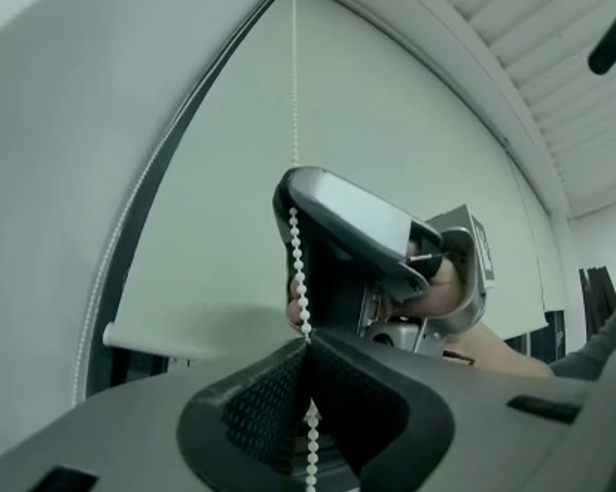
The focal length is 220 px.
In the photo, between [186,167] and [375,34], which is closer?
[186,167]

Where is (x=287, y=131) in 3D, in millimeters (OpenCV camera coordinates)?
(-30, -173, 312)

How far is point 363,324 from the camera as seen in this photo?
0.151 meters

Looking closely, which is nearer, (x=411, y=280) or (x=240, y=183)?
(x=411, y=280)

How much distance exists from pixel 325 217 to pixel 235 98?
0.284 metres

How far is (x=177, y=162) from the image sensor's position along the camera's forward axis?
0.227 meters

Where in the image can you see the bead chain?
(295, 243)

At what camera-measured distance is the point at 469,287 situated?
0.443ft

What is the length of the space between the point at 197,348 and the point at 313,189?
0.193 m

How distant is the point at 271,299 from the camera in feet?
0.813

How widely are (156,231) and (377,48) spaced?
859mm

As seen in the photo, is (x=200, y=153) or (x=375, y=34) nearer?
(x=200, y=153)

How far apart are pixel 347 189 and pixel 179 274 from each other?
18.6 centimetres

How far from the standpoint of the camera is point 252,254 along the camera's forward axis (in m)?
0.248

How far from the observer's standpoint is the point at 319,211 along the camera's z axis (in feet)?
0.388

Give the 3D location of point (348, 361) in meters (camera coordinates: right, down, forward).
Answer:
(0.015, 0.044, 0.081)

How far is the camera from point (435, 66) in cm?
79.7

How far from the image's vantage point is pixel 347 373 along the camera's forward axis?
0.080m
